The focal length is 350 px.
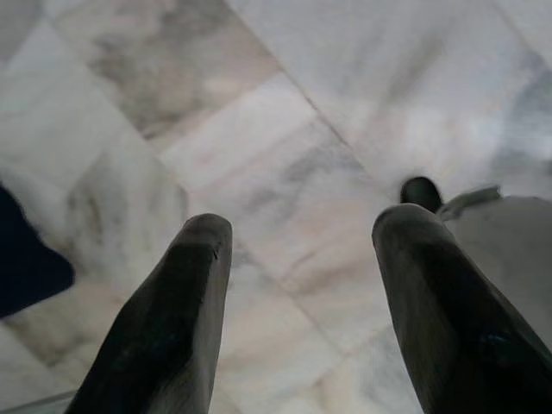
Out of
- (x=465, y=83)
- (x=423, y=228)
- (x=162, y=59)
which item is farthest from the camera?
(x=162, y=59)

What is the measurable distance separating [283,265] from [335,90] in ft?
1.123

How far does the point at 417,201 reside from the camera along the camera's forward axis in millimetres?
603

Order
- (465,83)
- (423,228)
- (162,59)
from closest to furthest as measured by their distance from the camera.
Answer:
(423,228) → (465,83) → (162,59)

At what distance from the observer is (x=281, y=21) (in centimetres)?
62.9

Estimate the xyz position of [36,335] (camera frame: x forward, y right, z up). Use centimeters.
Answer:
(89.4, -63.3, -33.3)

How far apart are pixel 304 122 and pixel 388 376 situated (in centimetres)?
51.4

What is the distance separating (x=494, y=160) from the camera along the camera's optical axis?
1.950ft

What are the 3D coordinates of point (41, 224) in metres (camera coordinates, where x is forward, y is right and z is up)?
(0.863, -0.598, -0.047)

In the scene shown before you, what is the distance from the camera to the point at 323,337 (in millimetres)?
697

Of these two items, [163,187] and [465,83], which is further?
[163,187]

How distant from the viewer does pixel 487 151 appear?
1.951 feet

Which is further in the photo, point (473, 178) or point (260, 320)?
point (260, 320)

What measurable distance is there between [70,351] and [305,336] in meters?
0.618

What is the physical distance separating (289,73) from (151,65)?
0.928 ft

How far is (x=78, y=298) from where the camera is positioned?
85.3cm

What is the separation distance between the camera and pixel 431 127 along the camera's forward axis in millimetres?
605

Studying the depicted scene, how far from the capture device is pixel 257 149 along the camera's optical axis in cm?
67.0

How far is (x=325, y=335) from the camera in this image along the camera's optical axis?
2.278 ft

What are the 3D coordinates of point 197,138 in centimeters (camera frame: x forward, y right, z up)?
(69.3, -16.8, 13.3)

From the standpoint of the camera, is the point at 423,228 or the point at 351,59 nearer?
the point at 423,228

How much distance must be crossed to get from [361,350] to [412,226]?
2.208 feet

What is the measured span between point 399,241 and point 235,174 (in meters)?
0.616
